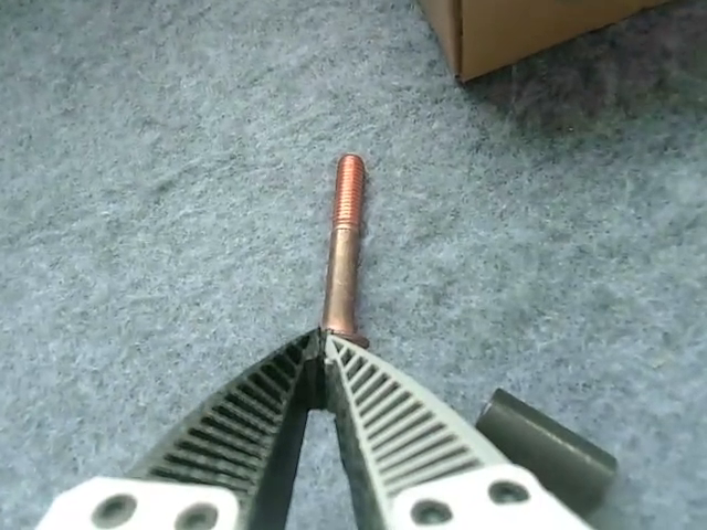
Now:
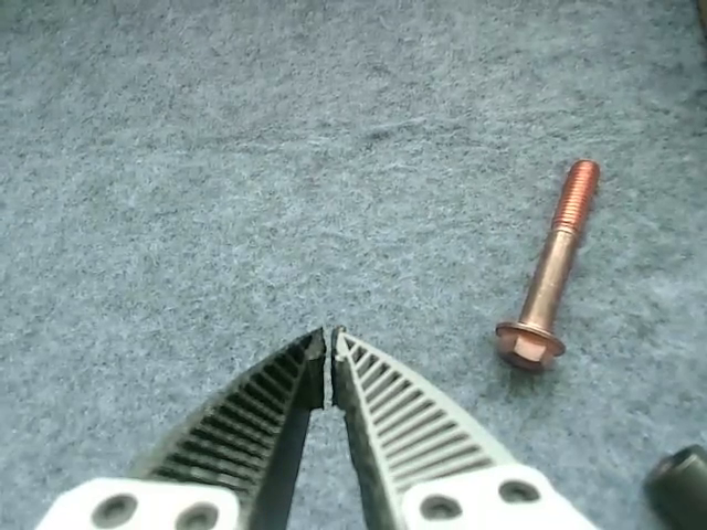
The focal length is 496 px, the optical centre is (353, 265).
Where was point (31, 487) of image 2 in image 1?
out of view
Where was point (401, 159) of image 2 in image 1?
[189, 204]
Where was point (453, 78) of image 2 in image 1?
[218, 112]
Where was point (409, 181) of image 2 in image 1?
[201, 223]
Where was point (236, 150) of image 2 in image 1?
[30, 244]
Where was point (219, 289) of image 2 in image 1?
[44, 393]
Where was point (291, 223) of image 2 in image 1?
[99, 301]
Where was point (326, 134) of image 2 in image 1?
[113, 201]
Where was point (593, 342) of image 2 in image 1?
[398, 322]
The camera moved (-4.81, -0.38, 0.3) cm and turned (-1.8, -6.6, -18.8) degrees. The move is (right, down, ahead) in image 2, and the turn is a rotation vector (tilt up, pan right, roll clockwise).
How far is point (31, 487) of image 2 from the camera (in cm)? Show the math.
Match in image 1: out of view, so can't triangulate
Depth by eye ≈ 18.4 cm
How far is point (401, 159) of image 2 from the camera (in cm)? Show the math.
Match in image 1: (189, 204)
Lens distortion: small
Without the rotation = (189, 204) rotated by (1.8, 6.6, 18.8) degrees = (279, 151)
Disparity in x = 279 - 401 = -122 px
Pixels from centre = 279 - 353 = -74 px
Depth = (focal length × move right - pixels from centre × move ahead) / disparity = (496 × (-4.81) - (-74) × 0.3) / (-122) = (-2385.76 - (-22.2)) / (-122) = -2363.56 / (-122) = 19.4 cm
